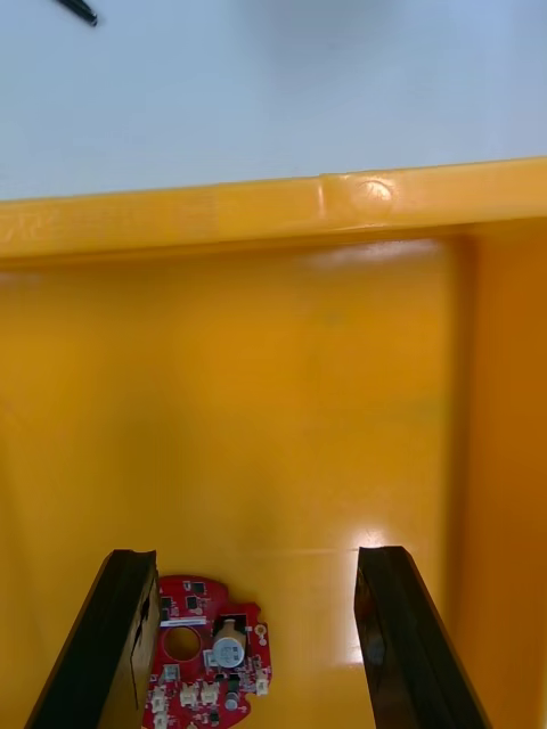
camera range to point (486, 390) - 0.197 m
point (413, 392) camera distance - 0.204 m
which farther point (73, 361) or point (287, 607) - Point (287, 607)
